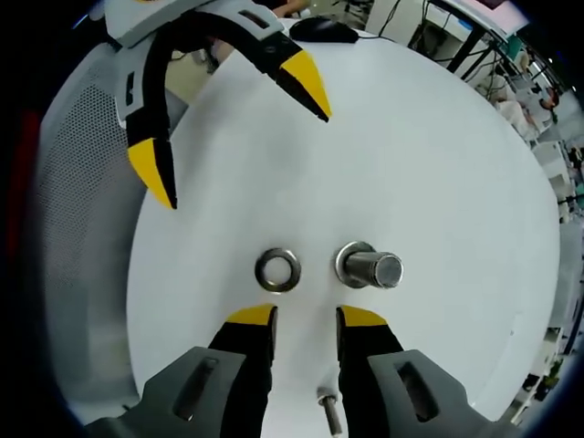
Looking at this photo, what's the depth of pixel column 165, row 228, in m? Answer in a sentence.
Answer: As far as I can tell, pixel column 165, row 228 is 0.153 meters from the camera.
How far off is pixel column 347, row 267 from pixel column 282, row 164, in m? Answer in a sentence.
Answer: Pixel column 347, row 267 lies at a distance from pixel column 282, row 164 of about 0.100 meters.
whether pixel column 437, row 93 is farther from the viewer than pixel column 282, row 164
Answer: Yes
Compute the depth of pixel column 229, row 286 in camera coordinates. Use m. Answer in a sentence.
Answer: Seen from the camera, pixel column 229, row 286 lies at a depth of 0.146 meters.
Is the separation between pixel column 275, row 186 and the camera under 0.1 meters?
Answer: No
